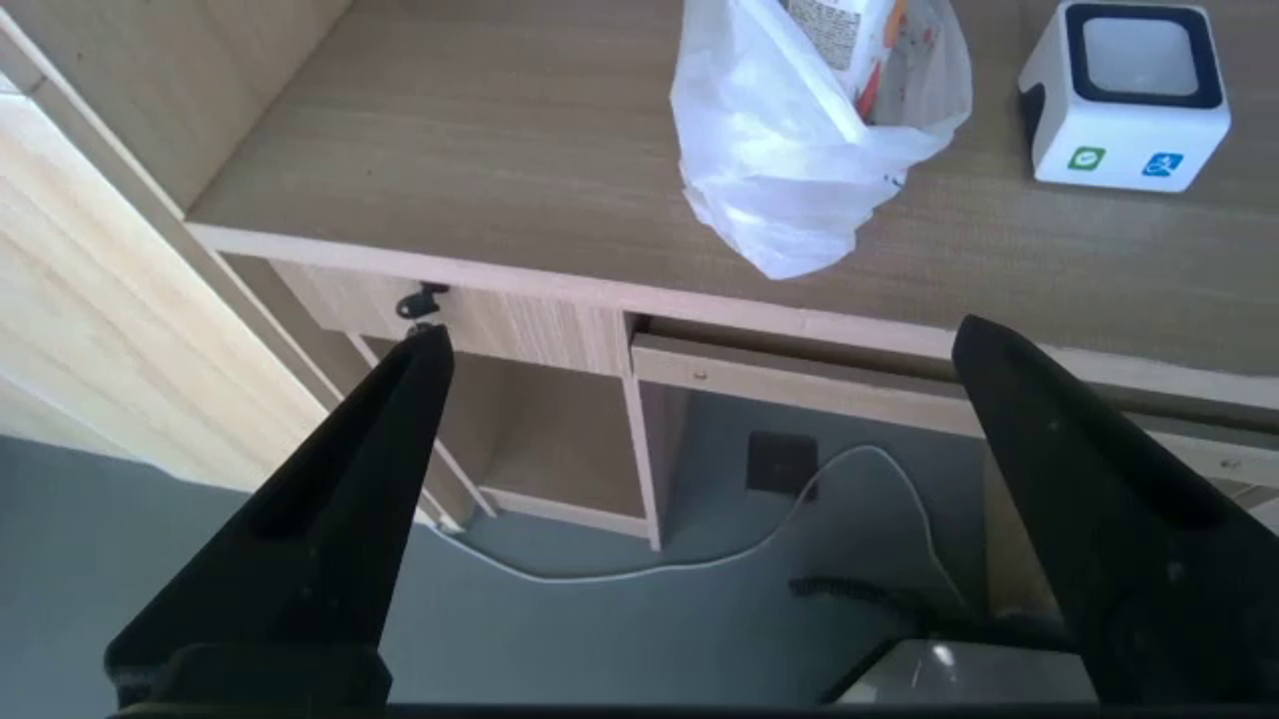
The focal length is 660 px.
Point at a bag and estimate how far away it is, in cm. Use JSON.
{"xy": [800, 140], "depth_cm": 31.9}
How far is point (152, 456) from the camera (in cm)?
101.2
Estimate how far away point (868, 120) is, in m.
0.454
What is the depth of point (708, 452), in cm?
111.5
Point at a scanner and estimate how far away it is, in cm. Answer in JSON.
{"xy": [1130, 90], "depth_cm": 40.0}
